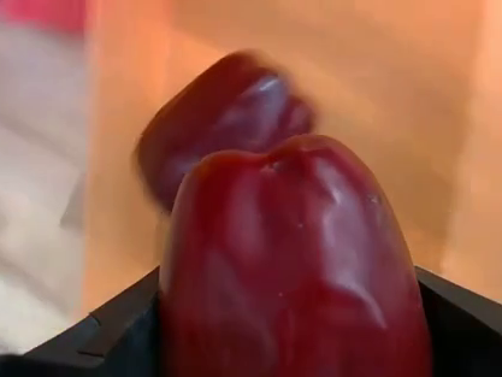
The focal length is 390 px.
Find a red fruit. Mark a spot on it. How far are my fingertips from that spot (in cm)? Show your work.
Where the fingertips would meet: pixel (304, 285), depth ≈ 10.9 cm
Red fruit: pixel (297, 357), depth ≈ 7.1 cm
Ahead = object depth − fingertip depth = 7.1 − 10.9 = -3.8 cm
Right of the fingertips ≈ -0.5 cm
Down from the fingertips ≈ 0.7 cm
Total distance = √(ahead² + right² + down²) = √((-3.8)² + (-0.5)² + 0.7²) = 3.9 cm
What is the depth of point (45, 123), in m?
0.223
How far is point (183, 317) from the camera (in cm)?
7.7
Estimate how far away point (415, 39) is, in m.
0.205
